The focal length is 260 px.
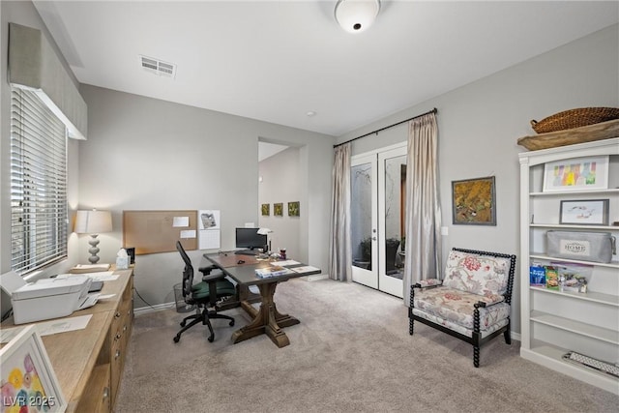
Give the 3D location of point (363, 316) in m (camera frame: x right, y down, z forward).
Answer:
(0.68, 1.39, 3.35)

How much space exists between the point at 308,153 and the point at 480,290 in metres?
3.50

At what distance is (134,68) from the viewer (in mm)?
2855

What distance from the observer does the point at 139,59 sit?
270 centimetres

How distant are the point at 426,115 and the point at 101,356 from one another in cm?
406

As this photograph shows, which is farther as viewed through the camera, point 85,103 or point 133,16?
point 85,103

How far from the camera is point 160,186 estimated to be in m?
3.66

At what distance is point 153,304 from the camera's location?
3.54 m

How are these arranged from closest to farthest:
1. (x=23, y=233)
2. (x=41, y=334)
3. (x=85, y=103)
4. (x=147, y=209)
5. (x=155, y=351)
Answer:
(x=41, y=334), (x=23, y=233), (x=155, y=351), (x=85, y=103), (x=147, y=209)

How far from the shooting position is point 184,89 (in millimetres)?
3346

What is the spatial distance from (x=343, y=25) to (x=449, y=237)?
2689 millimetres

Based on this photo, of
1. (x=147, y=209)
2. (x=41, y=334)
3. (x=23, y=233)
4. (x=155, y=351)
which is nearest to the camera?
(x=41, y=334)

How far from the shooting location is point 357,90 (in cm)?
341

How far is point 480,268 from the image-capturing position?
9.15 ft

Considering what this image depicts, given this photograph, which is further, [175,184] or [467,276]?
[175,184]

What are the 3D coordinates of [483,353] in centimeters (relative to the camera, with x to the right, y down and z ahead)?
(164, 139, 250)

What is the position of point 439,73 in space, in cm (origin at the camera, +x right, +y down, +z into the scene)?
(145, -149, 296)

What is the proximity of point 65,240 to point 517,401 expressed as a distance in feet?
13.7

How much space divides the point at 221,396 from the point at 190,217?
250 cm

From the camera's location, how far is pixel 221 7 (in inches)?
79.7

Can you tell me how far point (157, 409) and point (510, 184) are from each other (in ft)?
12.2

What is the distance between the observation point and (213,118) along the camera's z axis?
4.03m

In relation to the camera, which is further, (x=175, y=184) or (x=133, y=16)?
(x=175, y=184)
